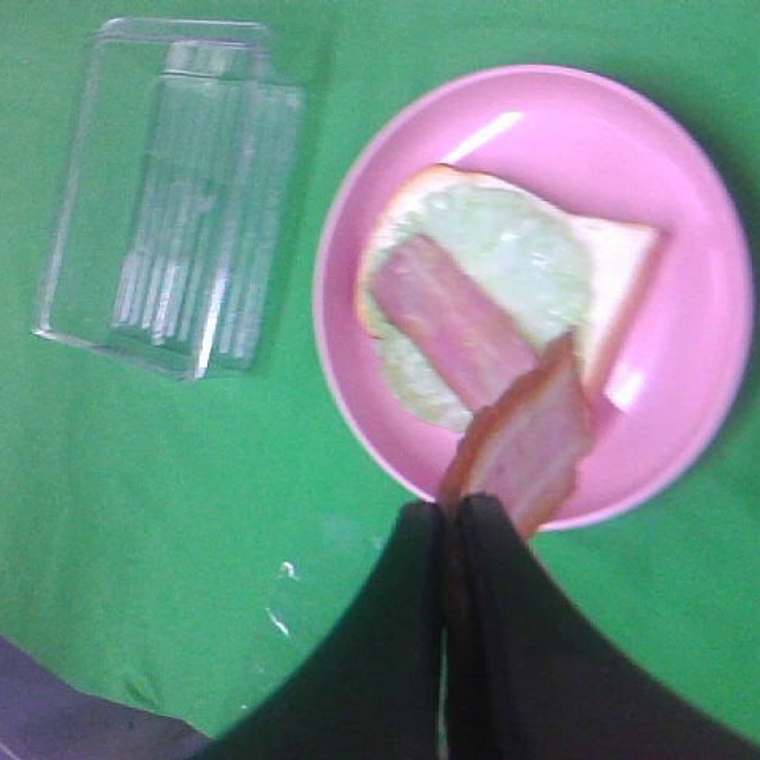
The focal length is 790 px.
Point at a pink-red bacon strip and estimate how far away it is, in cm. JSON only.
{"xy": [469, 339], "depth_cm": 35.8}
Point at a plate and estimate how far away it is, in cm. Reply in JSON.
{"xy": [567, 133], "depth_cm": 37.4}
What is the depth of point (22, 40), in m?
0.57
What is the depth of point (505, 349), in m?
0.35
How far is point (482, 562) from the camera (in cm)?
9.6
